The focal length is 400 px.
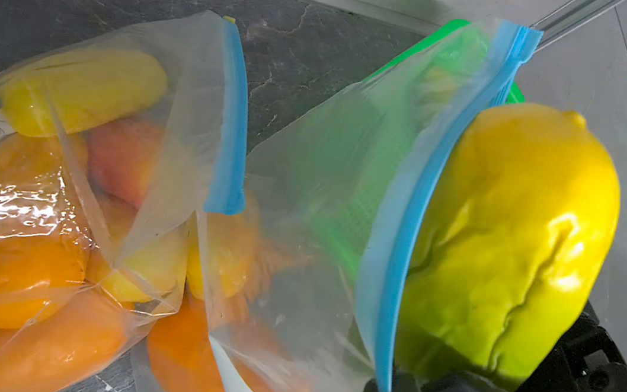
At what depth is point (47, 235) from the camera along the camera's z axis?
0.253m

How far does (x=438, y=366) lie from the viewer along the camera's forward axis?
99 mm

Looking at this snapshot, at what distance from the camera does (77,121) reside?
10.42 inches

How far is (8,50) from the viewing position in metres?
0.366

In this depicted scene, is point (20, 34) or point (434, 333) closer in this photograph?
point (434, 333)

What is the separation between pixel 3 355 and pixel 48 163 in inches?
3.92

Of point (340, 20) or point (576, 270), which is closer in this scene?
point (576, 270)

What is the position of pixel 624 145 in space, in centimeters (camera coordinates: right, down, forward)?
(52.3, -7.9, 58.0)

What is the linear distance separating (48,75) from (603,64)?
2.470ft

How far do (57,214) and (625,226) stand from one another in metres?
0.744

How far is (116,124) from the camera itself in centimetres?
28.1

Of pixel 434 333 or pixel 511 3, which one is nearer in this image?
pixel 434 333

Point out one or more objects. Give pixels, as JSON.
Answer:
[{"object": "clear zip-top bag", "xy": [333, 183]}]

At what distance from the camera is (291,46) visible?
1.584 feet

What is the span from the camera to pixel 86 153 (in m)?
0.274

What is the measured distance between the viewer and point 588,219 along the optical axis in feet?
0.276

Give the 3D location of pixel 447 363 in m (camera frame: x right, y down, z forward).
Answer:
(0.035, 0.040, 0.098)

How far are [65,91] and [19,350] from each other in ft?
0.450
